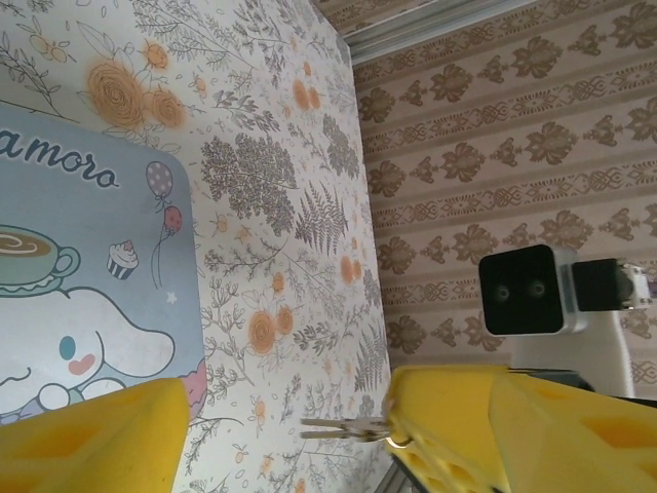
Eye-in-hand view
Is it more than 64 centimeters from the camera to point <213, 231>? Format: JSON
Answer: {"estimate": false}
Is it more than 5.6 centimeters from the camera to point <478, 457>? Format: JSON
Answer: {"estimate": true}
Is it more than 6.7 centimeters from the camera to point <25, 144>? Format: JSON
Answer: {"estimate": true}
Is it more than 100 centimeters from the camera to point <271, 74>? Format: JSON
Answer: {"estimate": false}
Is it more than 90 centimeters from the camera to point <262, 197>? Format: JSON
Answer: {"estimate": false}
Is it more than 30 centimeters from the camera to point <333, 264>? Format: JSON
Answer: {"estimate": true}
